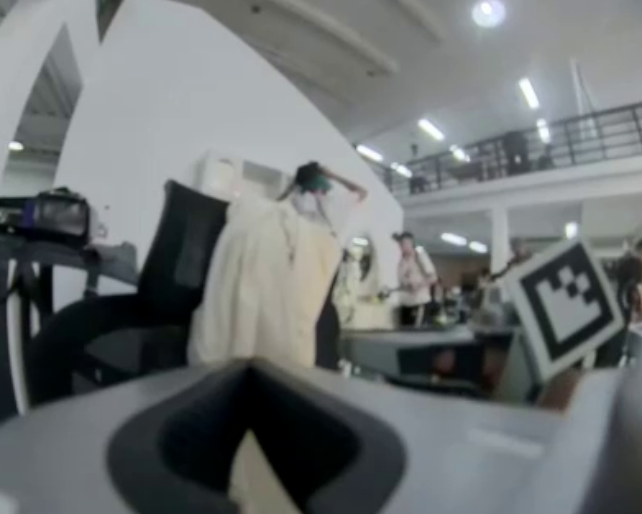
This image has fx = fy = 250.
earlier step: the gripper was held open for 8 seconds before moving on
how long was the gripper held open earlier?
it was held open for 8 seconds.

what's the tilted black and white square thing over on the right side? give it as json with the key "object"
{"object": "fiducial marker"}

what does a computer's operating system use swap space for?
extra memory when ram fills up

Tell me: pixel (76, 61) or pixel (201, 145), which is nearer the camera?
Pixel (76, 61).

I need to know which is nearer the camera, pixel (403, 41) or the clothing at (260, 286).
The clothing at (260, 286).

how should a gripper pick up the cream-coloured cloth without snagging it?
pinch a loose fold gently and lift it slowly so it doesn't catch on anything.

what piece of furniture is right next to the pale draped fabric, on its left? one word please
chair

